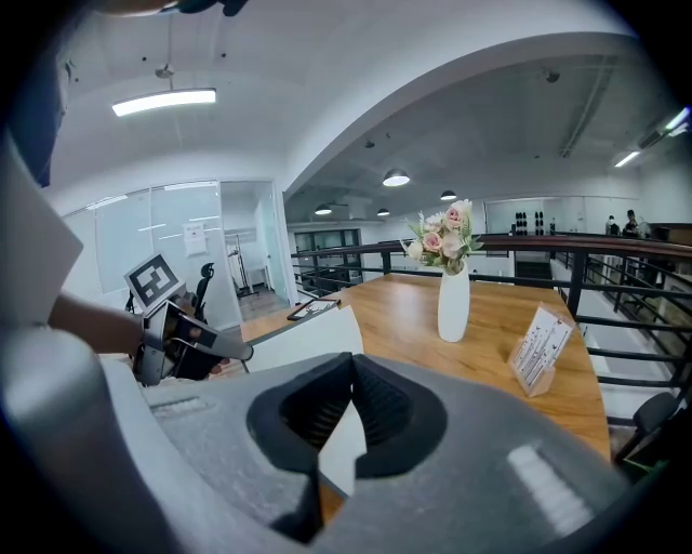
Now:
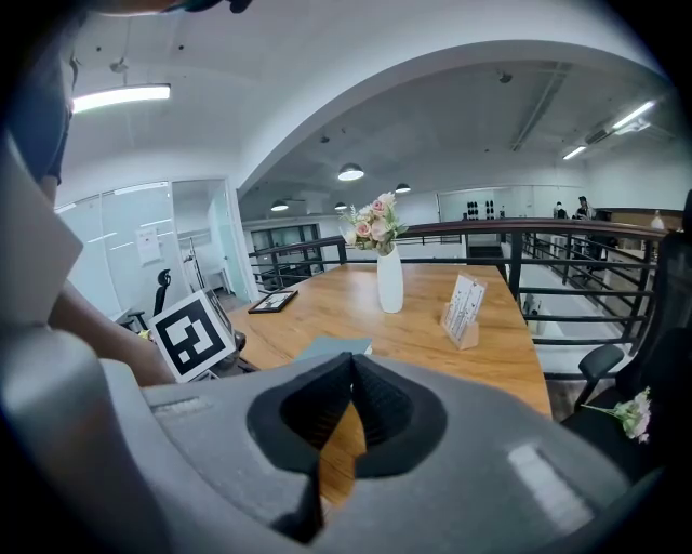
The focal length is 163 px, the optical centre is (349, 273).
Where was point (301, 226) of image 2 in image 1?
[342, 231]
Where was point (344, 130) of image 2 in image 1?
[389, 135]
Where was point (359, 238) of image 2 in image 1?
[426, 252]
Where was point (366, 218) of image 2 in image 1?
[435, 228]
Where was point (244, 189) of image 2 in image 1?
[290, 192]
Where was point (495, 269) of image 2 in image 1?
[558, 296]
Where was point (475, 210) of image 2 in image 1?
[523, 221]
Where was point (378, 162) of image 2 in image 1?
[424, 168]
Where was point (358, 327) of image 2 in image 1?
[412, 356]
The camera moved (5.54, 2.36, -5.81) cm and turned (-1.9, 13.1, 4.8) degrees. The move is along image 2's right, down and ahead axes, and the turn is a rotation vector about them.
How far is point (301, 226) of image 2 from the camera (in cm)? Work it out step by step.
In image 1: (342, 231)
Lens distortion: small
Without the rotation = (342, 231) rotated by (1.9, -13.1, -4.8) degrees = (299, 226)
Shift in x = 299 - 301 = -2 px, too small to triangulate
Estimated depth: about 559.1 cm
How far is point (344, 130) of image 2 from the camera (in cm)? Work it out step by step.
In image 1: (389, 135)
Lens distortion: too large to triangulate
Estimated depth: about 274.9 cm
